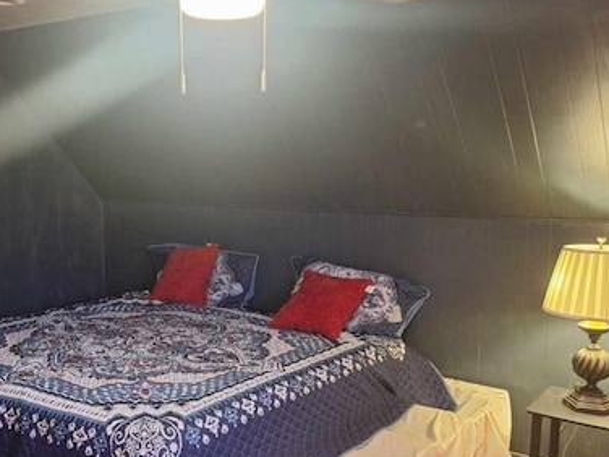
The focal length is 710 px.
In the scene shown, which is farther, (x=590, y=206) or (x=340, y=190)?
(x=340, y=190)

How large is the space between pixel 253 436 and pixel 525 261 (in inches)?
66.4

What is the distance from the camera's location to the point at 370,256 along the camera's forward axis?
3.93 meters

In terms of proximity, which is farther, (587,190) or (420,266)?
(420,266)

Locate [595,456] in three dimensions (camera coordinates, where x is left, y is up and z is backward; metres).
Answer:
(-1.30, -1.03, -3.30)

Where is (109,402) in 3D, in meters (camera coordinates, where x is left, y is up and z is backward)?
(0.69, -0.61, -2.42)

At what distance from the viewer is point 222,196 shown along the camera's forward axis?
4.41 metres

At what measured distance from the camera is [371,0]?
110 inches

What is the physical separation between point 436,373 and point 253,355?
0.93 m

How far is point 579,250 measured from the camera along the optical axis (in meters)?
2.87

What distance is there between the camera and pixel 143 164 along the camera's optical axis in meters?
4.49

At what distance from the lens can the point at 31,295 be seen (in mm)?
4589

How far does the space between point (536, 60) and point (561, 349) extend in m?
1.36

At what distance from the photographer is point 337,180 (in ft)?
12.7

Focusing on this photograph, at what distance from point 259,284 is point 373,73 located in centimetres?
160

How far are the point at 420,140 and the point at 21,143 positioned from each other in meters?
2.57

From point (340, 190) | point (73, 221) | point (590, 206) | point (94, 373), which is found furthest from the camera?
point (73, 221)

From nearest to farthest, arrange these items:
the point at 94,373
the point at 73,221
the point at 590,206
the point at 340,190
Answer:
the point at 94,373, the point at 590,206, the point at 340,190, the point at 73,221

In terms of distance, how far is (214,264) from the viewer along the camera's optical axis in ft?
13.7

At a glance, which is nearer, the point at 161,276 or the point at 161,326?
the point at 161,326

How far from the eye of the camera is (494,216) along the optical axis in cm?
354

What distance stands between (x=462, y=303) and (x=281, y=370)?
1193 millimetres

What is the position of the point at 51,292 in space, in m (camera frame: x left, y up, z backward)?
(1.75, -0.44, -4.74)
